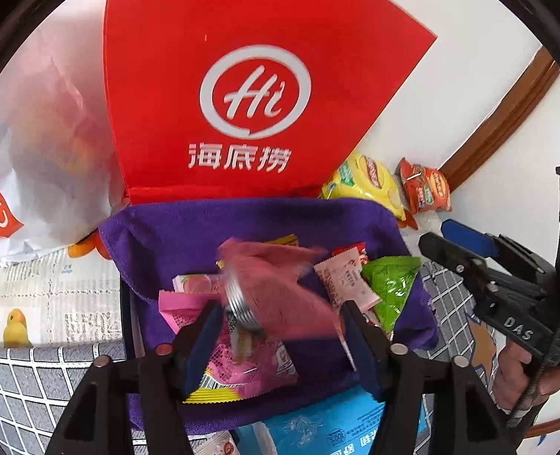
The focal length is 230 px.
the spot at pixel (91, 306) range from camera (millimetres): 155
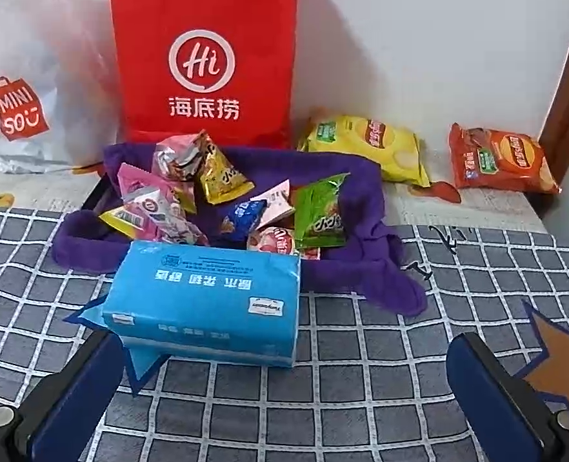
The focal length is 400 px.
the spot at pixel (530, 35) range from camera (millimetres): 482
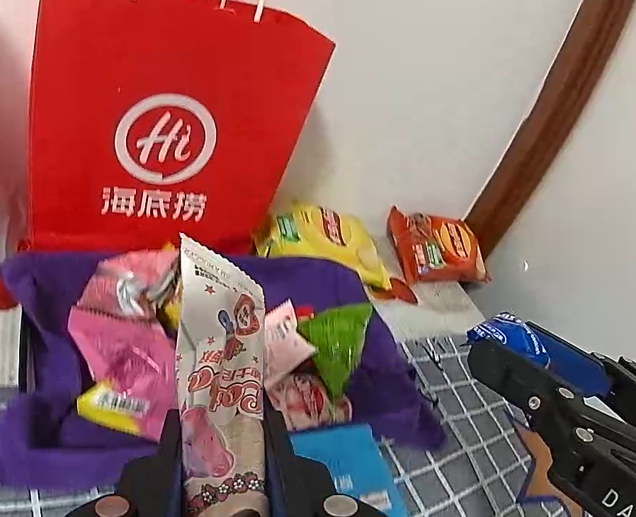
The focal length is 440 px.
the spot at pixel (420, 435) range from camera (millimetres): 377
